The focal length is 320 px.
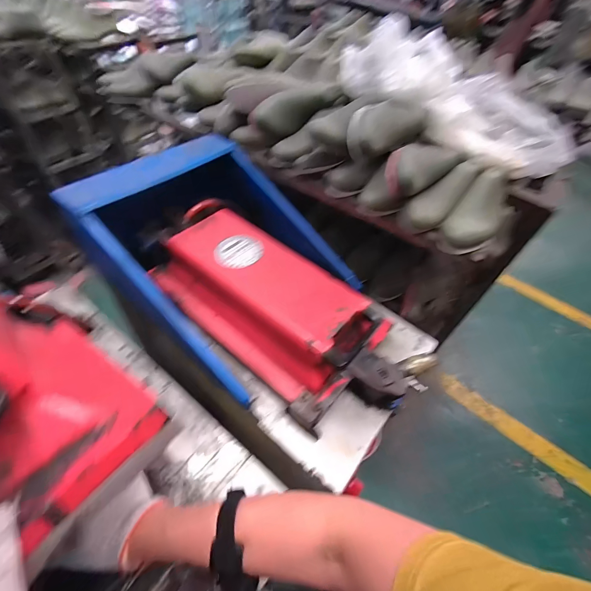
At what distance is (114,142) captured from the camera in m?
1.518

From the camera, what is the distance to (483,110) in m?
0.745

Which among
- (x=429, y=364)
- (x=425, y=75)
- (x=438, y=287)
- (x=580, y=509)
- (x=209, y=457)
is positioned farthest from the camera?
(x=580, y=509)

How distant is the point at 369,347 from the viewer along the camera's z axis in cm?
66.1

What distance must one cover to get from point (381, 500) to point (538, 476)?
0.801 meters

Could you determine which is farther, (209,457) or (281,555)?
(209,457)

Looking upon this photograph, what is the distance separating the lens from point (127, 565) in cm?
34.2

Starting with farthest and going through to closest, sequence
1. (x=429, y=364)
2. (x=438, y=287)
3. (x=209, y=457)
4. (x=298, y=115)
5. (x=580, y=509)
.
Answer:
(x=580, y=509), (x=438, y=287), (x=298, y=115), (x=429, y=364), (x=209, y=457)

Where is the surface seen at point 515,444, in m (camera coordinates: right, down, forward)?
(1.020, 0.689, 1.471)

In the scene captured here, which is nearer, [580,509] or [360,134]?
[360,134]

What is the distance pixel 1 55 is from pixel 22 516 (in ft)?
5.937

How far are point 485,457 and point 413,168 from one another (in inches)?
53.85

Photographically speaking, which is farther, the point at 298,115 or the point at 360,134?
the point at 298,115

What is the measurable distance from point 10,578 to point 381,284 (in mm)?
847

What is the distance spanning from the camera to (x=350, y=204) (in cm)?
70.0

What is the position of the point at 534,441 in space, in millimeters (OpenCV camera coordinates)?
(1108, 677, 1470)

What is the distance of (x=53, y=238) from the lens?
1652 mm

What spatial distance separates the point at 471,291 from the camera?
1.073m

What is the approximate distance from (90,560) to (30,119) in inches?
63.17

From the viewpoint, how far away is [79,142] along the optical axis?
1.685 metres

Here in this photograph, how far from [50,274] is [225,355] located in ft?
5.127

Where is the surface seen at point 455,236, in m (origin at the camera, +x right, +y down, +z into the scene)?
(0.307, -0.112, 0.607)

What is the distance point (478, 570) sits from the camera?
207 mm
